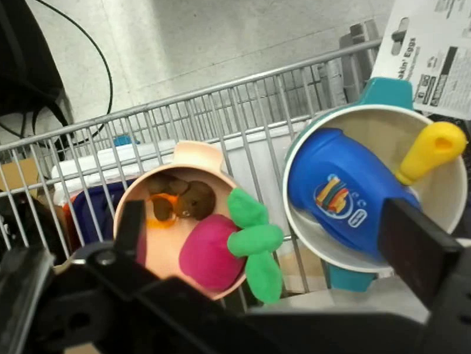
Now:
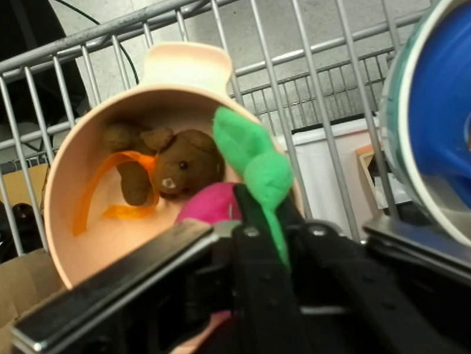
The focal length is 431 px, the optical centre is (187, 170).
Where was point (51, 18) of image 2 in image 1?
[29, 16]
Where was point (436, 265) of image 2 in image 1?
on the gripper
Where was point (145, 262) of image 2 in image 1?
on the gripper
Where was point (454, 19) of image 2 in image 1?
[309, 142]
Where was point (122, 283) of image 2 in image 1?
on the gripper
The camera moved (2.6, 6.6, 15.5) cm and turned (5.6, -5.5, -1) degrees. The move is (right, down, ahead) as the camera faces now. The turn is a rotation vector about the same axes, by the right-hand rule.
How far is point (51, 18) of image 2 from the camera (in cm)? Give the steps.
Match in image 1: (29, 16)
Lens distortion: small
Corrected for the turn = (29, 16) rotated by (-5.6, 5.5, 1) degrees = (80, 64)
Disparity in y = 64 - 18 = 46 px
Pixels from centre = 64 - 170 = -106 px
Depth = (focal length * move down - pixels from centre * move ahead) / disparity = (431 * 6.6 - (-106) * 15.5) / 46 = (2844.6 - (-1643)) / 46 = 4487.6 / 46 = 97.6 cm
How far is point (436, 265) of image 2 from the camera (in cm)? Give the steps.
Match in image 1: it moves with the camera, so can't triangulate
Estimated depth ≈ 10.8 cm
